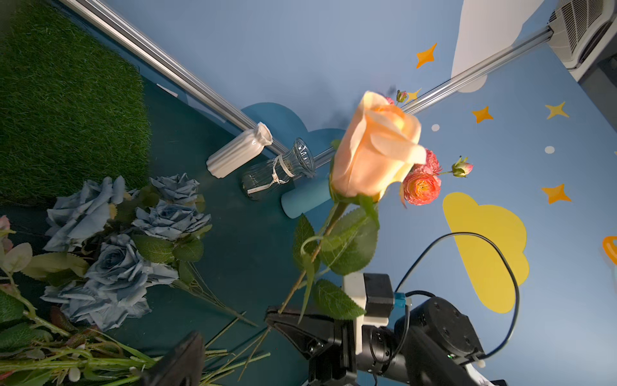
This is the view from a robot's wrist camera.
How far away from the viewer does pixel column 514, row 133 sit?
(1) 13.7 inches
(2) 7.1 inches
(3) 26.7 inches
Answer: (3)
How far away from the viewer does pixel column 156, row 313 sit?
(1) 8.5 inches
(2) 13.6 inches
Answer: (2)
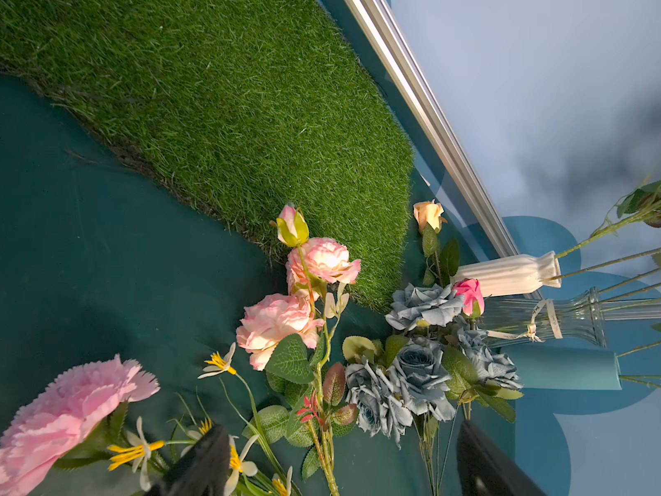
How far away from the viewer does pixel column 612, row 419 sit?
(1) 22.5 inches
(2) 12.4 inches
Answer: (1)
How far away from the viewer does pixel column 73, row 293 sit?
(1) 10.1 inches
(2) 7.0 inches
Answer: (2)
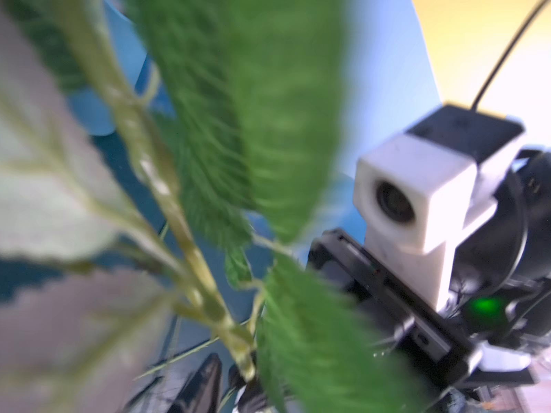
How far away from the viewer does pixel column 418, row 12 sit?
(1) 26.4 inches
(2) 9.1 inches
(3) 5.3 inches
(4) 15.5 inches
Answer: (4)
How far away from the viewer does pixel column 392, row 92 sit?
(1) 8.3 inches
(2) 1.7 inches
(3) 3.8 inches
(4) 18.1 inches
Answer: (4)
